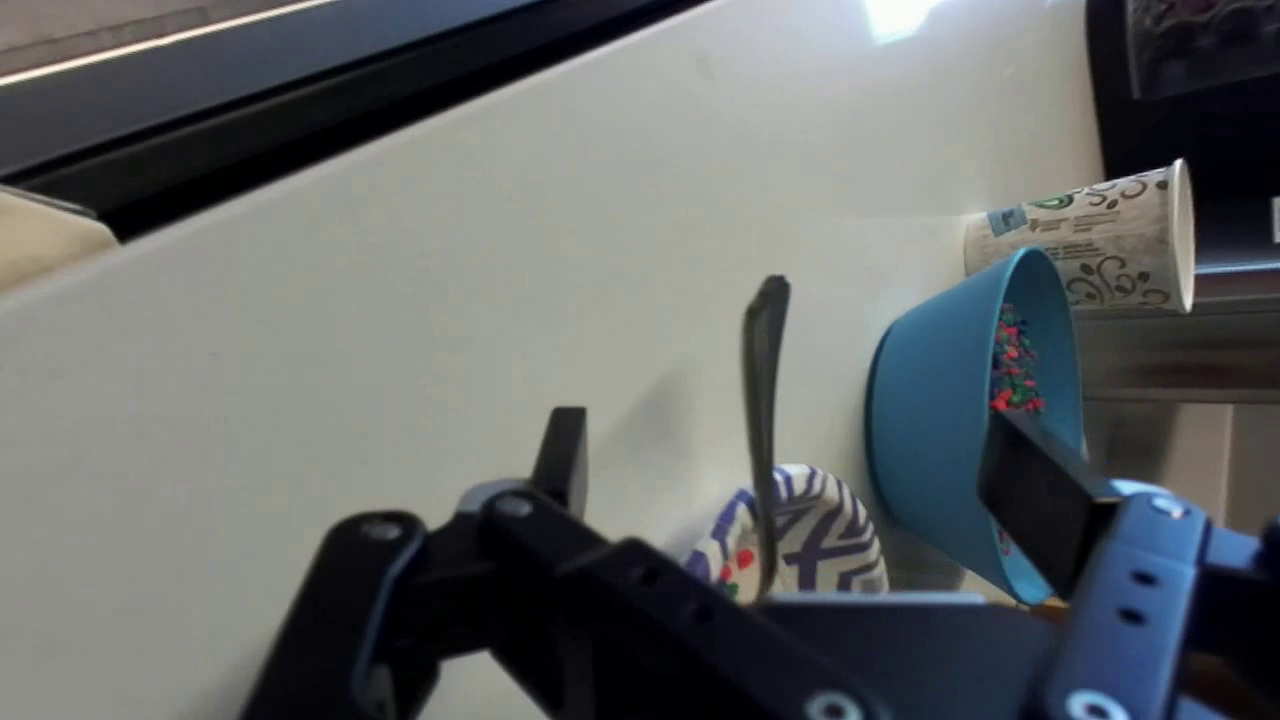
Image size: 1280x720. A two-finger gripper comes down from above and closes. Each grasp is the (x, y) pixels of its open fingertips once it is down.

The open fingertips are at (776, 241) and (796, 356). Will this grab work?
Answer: No

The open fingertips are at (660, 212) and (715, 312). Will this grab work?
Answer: No

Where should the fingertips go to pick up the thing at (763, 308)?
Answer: [[729, 269], [758, 364]]

